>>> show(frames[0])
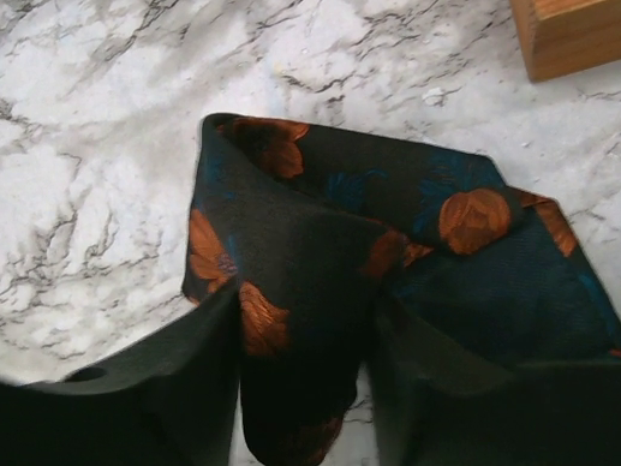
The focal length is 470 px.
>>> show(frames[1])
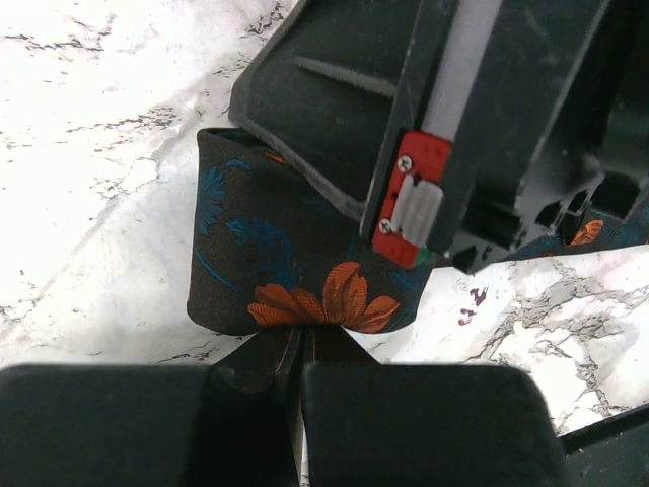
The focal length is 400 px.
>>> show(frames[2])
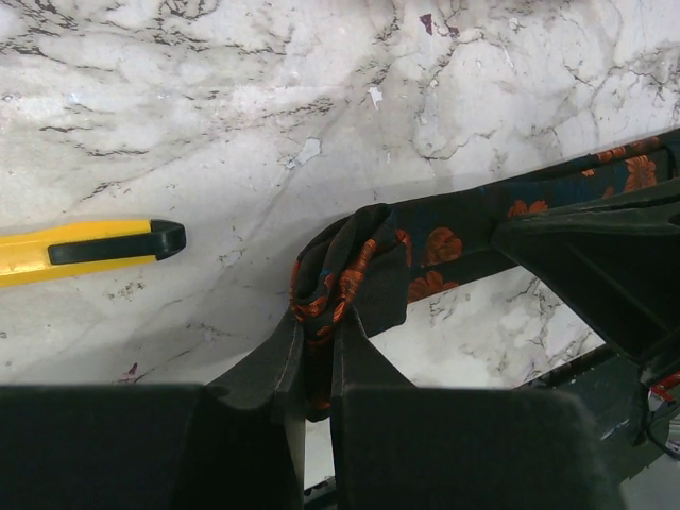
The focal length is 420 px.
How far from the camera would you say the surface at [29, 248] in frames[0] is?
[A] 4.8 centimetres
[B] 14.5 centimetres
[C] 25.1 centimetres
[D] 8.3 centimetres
C
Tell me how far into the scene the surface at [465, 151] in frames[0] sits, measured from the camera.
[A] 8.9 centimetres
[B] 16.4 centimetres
B
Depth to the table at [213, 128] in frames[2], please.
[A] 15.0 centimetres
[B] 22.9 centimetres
A
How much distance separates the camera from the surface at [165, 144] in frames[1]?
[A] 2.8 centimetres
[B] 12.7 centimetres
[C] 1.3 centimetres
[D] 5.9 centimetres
B
